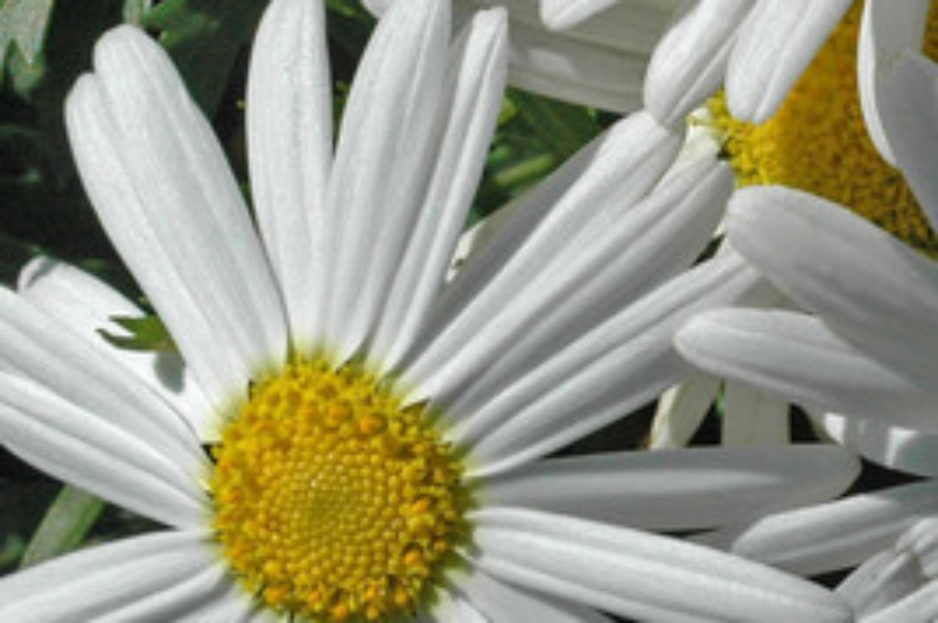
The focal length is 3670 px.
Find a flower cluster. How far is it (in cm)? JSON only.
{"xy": [852, 180], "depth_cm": 19.3}
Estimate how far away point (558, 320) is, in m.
0.186
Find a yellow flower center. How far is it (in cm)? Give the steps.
Position in the image: (337, 498)
Opposite edges: (260, 383), (411, 614)
Span in the image = √((411 - 260)² + (614 - 383)²) = 276 px
Physical span ≈ 1.4 cm
Distance from the camera = focal length × physical span / span in the image = 3670 × 1.4 / 276 = 18.6 cm
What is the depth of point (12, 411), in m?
0.195
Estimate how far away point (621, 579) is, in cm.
18.3
